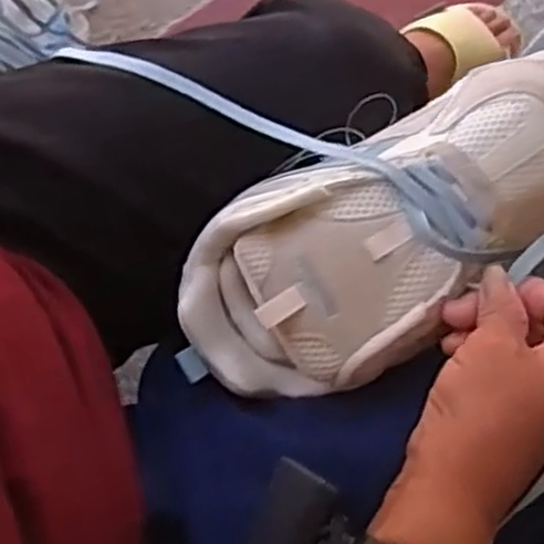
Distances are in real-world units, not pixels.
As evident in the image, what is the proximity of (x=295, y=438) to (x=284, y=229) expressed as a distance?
9.5 centimetres

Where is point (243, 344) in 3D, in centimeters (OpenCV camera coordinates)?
(-1.3, 3.5, 41.8)

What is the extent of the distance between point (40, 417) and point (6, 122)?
0.148 metres

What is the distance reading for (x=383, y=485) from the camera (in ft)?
1.130

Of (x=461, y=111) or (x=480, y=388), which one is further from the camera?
(x=461, y=111)

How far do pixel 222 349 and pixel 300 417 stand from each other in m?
0.050

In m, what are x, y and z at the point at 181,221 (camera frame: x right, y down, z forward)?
(-0.044, -0.026, 0.417)

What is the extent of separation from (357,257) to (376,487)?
98 millimetres

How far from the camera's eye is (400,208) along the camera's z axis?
0.374 metres

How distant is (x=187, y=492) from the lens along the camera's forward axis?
1.255 ft

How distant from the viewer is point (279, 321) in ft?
1.199

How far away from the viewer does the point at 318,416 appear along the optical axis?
0.390 m

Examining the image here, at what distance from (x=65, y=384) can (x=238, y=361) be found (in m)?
0.080

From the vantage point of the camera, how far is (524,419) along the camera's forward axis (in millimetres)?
310

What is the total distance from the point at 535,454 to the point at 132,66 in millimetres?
278

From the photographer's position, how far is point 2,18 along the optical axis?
79.2 centimetres

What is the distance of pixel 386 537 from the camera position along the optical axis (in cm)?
31.6

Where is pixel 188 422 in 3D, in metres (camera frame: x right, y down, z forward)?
(-0.038, 0.070, 0.404)

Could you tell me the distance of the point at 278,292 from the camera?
370mm
